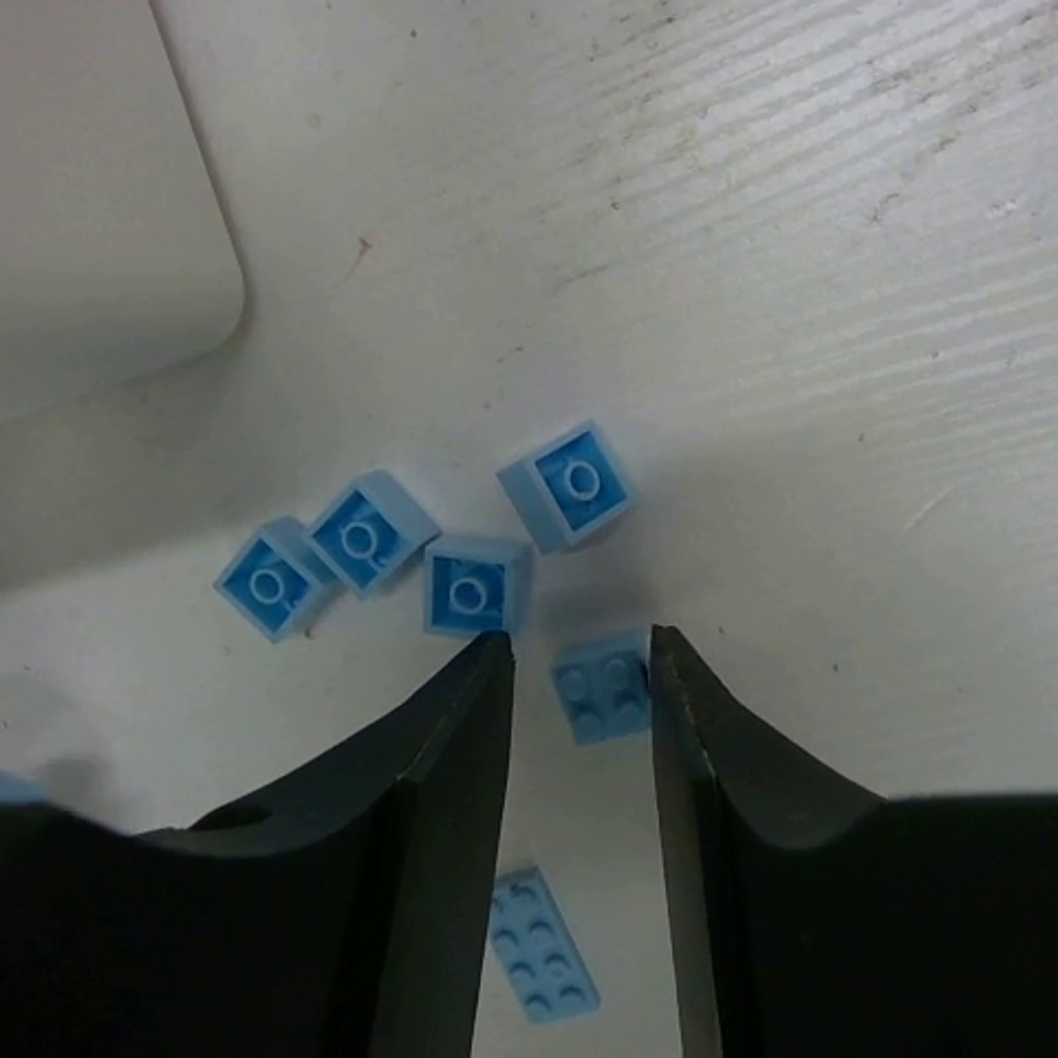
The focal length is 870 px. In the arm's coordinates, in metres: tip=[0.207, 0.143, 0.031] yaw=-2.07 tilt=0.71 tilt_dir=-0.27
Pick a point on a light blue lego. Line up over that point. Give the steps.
Light blue lego: pixel (549, 979)
Going straight down, the gripper lands at: (590, 633)
Gap right in the image ~ -0.011 m
Gap up in the image ~ -0.074 m
Image right, in the arm's axes = (cos(yaw), sin(yaw)) = (cos(-2.07), sin(-2.07)) = (-0.479, -0.878)
Image up, in the arm's axes = (-sin(yaw), cos(yaw)) = (0.878, -0.479)
Move = gap right * image right + gap up * image up = -0.011 * (-0.479, -0.878) + (-0.074) * (0.878, -0.479) = (-0.060, 0.045) m
Target = tip + move = (0.207, 0.143) + (-0.060, 0.045) = (0.147, 0.188) m
Distance to move = sqrt((-0.060)**2 + 0.045**2) = 0.075 m
Lined up before moving (within 0.02 m)? 0.075 >= 0.02, so no
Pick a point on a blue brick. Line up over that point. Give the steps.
Blue brick: pixel (373, 527)
Going straight down, the gripper lands at: (590, 633)
Gap right in the image ~ -0.035 m
Gap up in the image ~ 0.021 m
Image right, in the arm's axes = (cos(yaw), sin(yaw)) = (cos(-2.07), sin(-2.07)) = (-0.479, -0.878)
Image up, in the arm's axes = (-sin(yaw), cos(yaw)) = (0.878, -0.479)
Move = gap right * image right + gap up * image up = -0.035 * (-0.479, -0.878) + 0.021 * (0.878, -0.479) = (0.035, 0.021) m
Target = tip + move = (0.207, 0.143) + (0.035, 0.021) = (0.242, 0.164) m
Distance to move = sqrt(0.035**2 + 0.021**2) = 0.041 m
Lined up before moving (within 0.02 m)? 0.041 >= 0.02, so no
